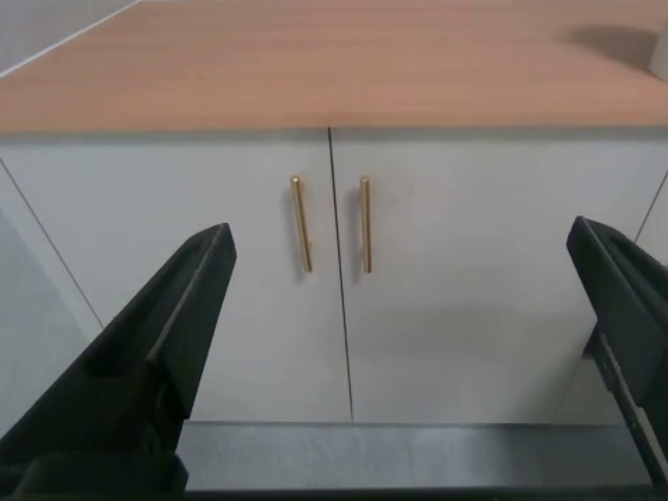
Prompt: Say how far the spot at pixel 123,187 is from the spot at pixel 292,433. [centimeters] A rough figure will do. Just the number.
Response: 72

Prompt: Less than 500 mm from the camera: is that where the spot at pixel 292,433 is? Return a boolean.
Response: false

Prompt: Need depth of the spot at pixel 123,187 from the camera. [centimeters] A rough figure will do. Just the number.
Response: 57

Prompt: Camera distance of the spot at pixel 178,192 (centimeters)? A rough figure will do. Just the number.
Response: 57

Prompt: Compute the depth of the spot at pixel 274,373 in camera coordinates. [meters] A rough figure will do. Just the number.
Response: 0.84

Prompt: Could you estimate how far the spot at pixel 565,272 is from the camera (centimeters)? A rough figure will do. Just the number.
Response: 63

